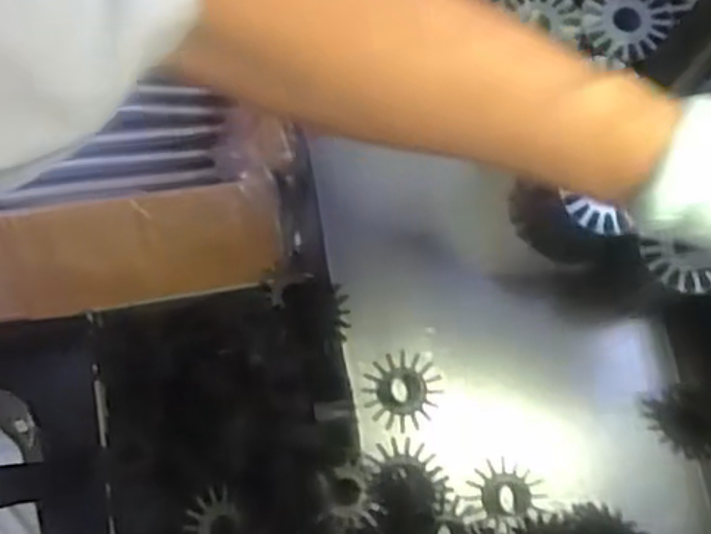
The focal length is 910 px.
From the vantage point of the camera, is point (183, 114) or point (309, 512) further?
point (183, 114)

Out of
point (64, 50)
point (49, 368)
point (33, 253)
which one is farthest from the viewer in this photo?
point (49, 368)

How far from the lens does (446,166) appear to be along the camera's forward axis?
2.021 feet

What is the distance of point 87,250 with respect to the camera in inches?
23.62

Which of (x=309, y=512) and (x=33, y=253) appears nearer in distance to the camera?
(x=309, y=512)

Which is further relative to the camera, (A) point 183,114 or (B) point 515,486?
(A) point 183,114

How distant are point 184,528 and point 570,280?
0.288m

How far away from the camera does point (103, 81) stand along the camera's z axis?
301 mm

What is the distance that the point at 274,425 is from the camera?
54.7cm

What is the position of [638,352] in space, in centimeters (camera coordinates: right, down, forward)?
(17.8, 5.4, 58.8)

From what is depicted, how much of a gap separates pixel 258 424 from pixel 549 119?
30.8cm

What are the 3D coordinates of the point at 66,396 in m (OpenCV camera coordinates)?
(-0.321, 0.145, 0.992)

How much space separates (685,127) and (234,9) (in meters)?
0.157

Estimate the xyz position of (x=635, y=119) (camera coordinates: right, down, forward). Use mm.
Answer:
(90, -48, 301)

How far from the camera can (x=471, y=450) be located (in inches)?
22.32

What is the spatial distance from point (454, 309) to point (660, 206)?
0.288 m

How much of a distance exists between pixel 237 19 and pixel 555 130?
0.385 feet

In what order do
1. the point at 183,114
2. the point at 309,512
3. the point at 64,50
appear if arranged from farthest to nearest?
1. the point at 183,114
2. the point at 309,512
3. the point at 64,50

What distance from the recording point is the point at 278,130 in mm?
594

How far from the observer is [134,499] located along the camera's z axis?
569mm

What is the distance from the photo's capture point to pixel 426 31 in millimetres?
315

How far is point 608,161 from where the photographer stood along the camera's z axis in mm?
308
